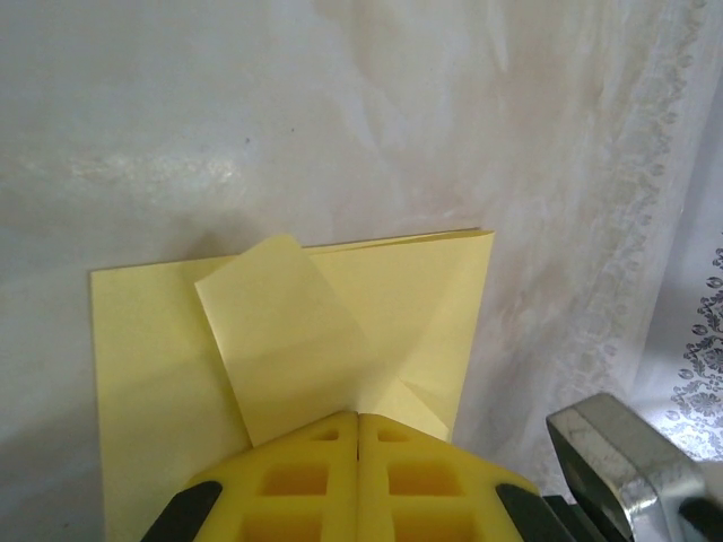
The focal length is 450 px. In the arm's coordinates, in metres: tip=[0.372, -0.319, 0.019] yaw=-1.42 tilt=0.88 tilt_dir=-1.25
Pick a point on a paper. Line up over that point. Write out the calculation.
Paper: pixel (172, 422)
Where the gripper would land: (346, 430)
Error right in the image ≈ -0.037 m
Error up in the image ≈ 0.023 m
Image right, in the arm's axes = (cos(yaw), sin(yaw)) = (cos(-1.42), sin(-1.42)) = (0.150, -0.989)
Image up, in the arm's axes = (-sin(yaw), cos(yaw)) = (0.989, 0.150)
Move = error right × image right + error up × image up = -0.037 × (0.150, -0.989) + 0.023 × (0.989, 0.150) = (0.017, 0.040) m
New position = tip + move = (0.372, -0.319) + (0.017, 0.040) = (0.389, -0.279) m
Distance to move = √(0.017² + 0.040²) = 0.043 m
Lined up to begin with (within 0.02 m)? 0.043 ≥ 0.02, so no
